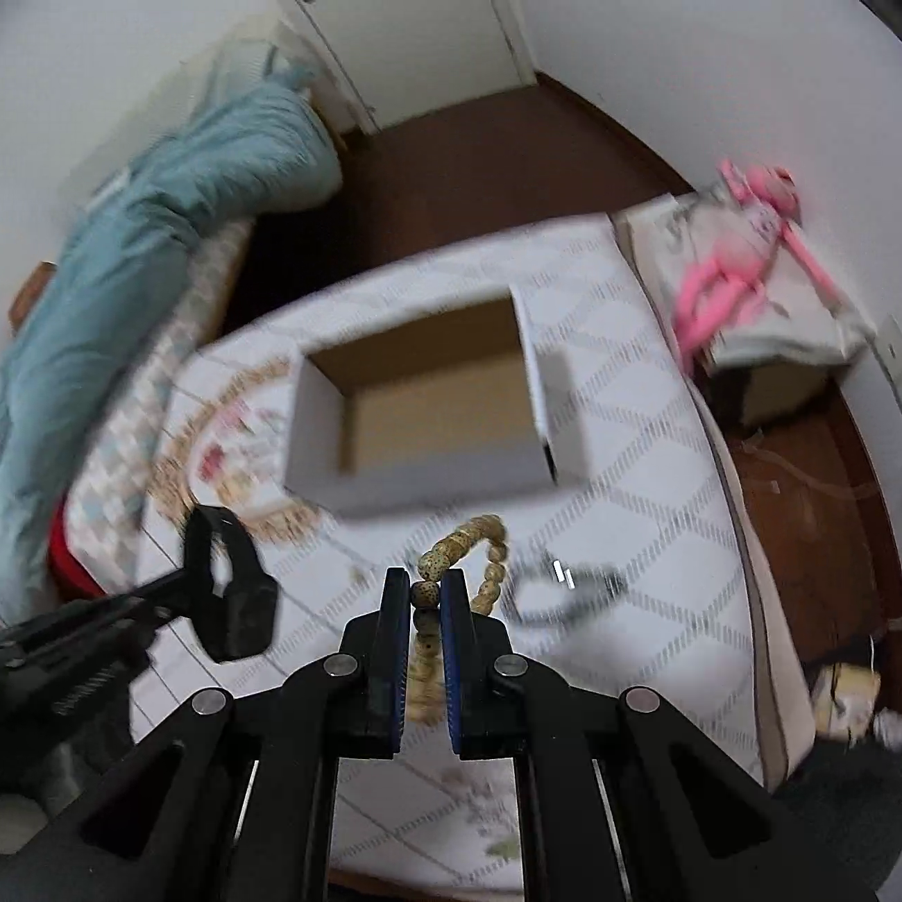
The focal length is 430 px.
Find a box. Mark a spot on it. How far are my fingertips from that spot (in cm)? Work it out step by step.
Where the fingertips would meet: pixel (426, 590), depth ≈ 12.9 cm
Box: pixel (427, 410), depth ≈ 34.4 cm
Ahead = object depth - fingertip depth = 34.4 - 12.9 = 21.5 cm
Right of the fingertips ≈ 0.3 cm
Down from the fingertips ≈ -8.6 cm
Straight-line distance = √(ahead² + right² + down²) = √(21.5² + 0.3² + (-8.6)²) = 23.2 cm
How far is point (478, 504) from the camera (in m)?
0.299
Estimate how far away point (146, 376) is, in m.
0.545
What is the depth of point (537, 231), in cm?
38.0
